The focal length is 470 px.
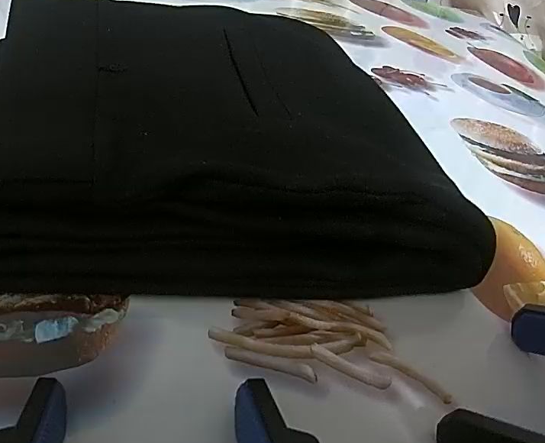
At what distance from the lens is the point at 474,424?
0.12m

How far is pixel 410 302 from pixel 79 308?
0.386ft

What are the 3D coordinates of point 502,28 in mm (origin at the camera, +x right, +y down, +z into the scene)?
(401, -319, 670)

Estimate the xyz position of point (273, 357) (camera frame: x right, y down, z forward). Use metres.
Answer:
(0.001, 0.041, 0.139)

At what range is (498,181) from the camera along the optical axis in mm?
255

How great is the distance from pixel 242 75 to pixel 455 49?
1.159 ft

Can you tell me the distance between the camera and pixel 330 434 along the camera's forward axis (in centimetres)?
12.4

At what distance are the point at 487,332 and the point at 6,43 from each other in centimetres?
24.8

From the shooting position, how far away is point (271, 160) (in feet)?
0.50

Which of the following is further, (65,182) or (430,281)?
(430,281)

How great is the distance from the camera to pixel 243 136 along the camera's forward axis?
16.3cm

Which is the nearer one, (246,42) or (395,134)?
(395,134)

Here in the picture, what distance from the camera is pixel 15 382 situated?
112mm

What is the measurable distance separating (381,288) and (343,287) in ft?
0.05

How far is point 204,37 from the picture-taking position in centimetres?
23.4

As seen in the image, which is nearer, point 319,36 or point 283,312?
point 283,312

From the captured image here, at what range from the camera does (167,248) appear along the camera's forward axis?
143 mm

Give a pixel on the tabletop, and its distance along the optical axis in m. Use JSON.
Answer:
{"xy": [156, 418], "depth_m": 0.116}
